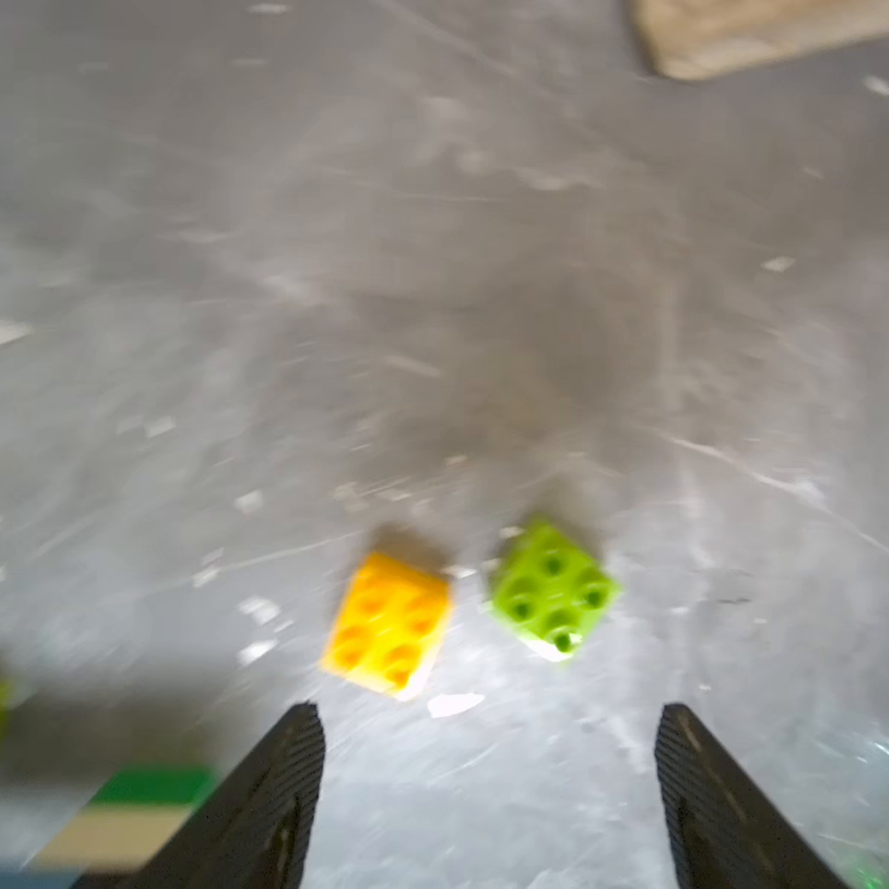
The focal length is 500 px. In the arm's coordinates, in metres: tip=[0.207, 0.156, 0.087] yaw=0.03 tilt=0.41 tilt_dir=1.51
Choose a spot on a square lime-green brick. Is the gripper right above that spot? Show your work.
Square lime-green brick: pixel (555, 594)
Going straight down, the gripper lands at: (474, 579)
Gap right in the picture ≈ 0.026 m
Gap up in the picture ≈ 0.002 m
Picture right, in the arm's axes = (cos(yaw), sin(yaw)) = (cos(0.03), sin(0.03)) = (1.000, 0.030)
Picture up, in the arm's axes = (-sin(yaw), cos(yaw)) = (-0.030, 1.000)
Move = gap right * picture right + gap up * picture up = 0.026 * (1.000, 0.030) + 0.002 * (-0.030, 1.000) = (0.026, 0.003) m
Goal = tip + move = (0.207, 0.156) + (0.026, 0.003) = (0.233, 0.159) m
Length of the move = sqrt(0.026^2 + 0.003^2) = 0.026 m
Lined up (within 0.02 m)? 0.026 >= 0.02, so no
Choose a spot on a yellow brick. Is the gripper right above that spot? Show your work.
Yellow brick: pixel (387, 634)
Going straight down, the gripper lands at: (474, 579)
Gap right in the picture ≈ -0.028 m
Gap up in the picture ≈ -0.009 m
Picture right, in the arm's axes = (cos(yaw), sin(yaw)) = (cos(0.03), sin(0.03)) = (1.000, 0.030)
Picture up, in the arm's axes = (-sin(yaw), cos(yaw)) = (-0.030, 1.000)
Move = gap right * picture right + gap up * picture up = -0.028 * (1.000, 0.030) + (-0.009) * (-0.030, 1.000) = (-0.028, -0.010) m
Goal = tip + move = (0.207, 0.156) + (-0.028, -0.010) = (0.179, 0.146) m
Length of the move = sqrt((-0.028)^2 + (-0.010)^2) = 0.030 m
Lined up (within 0.02 m)? 0.030 >= 0.02, so no
